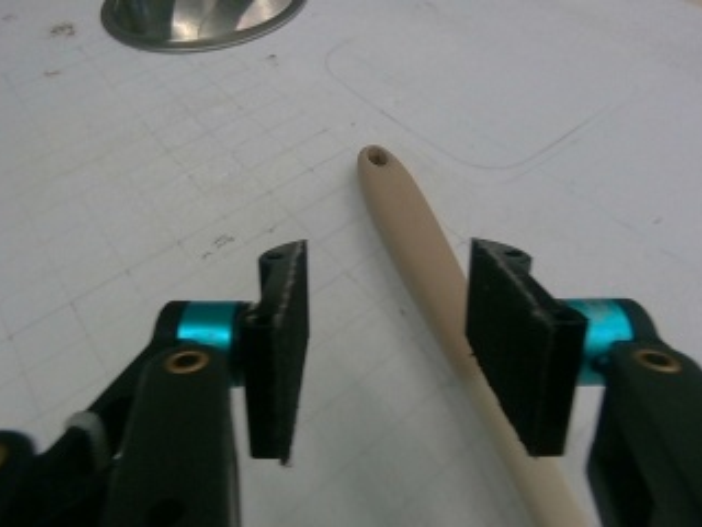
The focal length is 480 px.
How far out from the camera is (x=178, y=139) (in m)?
0.25

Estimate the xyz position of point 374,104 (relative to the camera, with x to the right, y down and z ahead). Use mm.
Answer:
(12, -87, 259)

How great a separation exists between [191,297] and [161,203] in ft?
0.19

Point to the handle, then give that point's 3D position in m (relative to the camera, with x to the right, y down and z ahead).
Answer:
(413, 236), at (0.024, -0.011, 0.188)

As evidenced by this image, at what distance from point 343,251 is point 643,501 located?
0.15m

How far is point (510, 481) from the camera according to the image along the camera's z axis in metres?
0.14

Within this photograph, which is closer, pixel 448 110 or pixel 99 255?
pixel 99 255

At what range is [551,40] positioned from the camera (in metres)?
0.29

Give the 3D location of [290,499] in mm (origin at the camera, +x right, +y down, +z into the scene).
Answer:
(-18, 71, 143)

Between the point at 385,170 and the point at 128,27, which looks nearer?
the point at 385,170

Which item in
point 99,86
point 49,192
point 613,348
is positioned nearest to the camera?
point 613,348

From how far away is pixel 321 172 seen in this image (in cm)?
22.8

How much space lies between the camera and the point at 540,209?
21.1 cm

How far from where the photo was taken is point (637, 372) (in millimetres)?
65

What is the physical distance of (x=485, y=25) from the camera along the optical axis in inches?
12.09

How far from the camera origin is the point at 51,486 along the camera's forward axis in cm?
5.5

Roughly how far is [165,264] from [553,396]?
16.5 centimetres

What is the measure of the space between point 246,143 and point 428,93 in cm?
10.4
